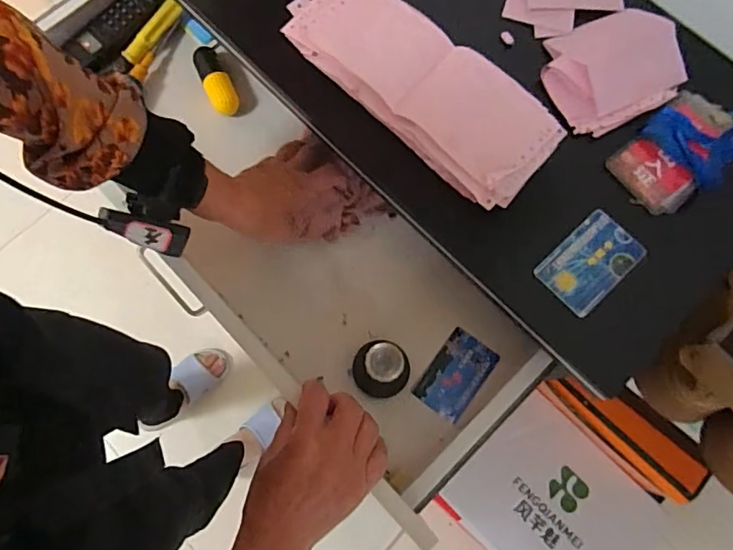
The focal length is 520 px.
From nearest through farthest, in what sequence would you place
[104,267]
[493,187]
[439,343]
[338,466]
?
1. [338,466]
2. [493,187]
3. [439,343]
4. [104,267]

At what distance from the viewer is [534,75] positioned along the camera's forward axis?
509 millimetres

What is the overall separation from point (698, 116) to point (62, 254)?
1.329 meters

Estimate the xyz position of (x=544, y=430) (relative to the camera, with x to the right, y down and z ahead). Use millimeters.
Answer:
(290, 256, 868)

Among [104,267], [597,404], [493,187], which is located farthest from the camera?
[104,267]

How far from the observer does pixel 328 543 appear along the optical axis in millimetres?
1275

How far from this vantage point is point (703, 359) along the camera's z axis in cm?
47.1

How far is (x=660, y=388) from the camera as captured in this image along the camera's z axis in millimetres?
494

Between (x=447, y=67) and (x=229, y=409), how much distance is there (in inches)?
39.77

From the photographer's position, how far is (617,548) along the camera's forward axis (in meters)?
0.841

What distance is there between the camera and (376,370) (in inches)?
18.61

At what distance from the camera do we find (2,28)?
291 millimetres

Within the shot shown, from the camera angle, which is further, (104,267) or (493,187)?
(104,267)

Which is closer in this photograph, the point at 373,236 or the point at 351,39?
the point at 351,39

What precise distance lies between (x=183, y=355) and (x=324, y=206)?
2.880ft

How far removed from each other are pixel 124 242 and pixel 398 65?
107.6 centimetres

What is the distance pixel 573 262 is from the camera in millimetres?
450

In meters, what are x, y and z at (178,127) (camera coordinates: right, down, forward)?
(-0.157, -0.123, 0.423)

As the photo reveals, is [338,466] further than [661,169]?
No

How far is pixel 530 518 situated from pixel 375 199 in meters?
0.573

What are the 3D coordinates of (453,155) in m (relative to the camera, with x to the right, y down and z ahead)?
(0.073, -0.101, 0.445)

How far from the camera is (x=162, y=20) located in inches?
23.77

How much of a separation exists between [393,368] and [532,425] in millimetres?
488
